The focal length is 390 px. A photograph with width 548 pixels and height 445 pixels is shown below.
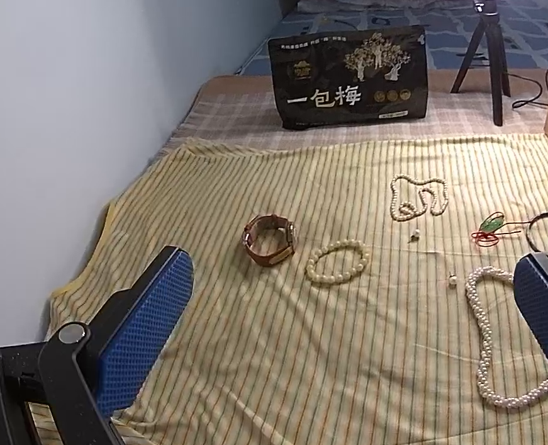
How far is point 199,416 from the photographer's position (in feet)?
0.98

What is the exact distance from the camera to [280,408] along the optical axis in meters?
0.30

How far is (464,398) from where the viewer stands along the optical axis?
10.38 inches

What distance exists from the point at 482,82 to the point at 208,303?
626mm

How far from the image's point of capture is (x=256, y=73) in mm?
860

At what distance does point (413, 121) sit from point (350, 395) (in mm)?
437

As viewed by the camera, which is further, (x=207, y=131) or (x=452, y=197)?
(x=207, y=131)

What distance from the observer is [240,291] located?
15.40 inches

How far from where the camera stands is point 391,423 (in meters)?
0.27

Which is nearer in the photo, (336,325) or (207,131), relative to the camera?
(336,325)

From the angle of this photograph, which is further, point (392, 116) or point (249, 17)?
point (249, 17)

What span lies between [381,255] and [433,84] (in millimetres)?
430

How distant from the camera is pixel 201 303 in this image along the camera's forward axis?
387 millimetres

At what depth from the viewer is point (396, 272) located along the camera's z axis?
1.216ft

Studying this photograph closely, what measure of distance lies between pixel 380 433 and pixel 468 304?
0.15 meters

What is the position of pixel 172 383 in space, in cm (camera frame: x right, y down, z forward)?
(-9.7, 14.9, 32.7)

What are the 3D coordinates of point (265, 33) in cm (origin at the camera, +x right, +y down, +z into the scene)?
(-4.0, -57.4, 109.9)

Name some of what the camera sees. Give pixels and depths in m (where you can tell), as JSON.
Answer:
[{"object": "yellow striped cloth", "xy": [323, 375], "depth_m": 0.313}, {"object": "cream bead bracelet", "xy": [337, 262]}, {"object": "tripod", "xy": [491, 31], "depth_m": 0.473}, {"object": "pearl necklace", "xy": [486, 352]}, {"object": "tangled bead necklace", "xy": [419, 197]}, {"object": "brown strap watch", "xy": [271, 241], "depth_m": 0.432}]
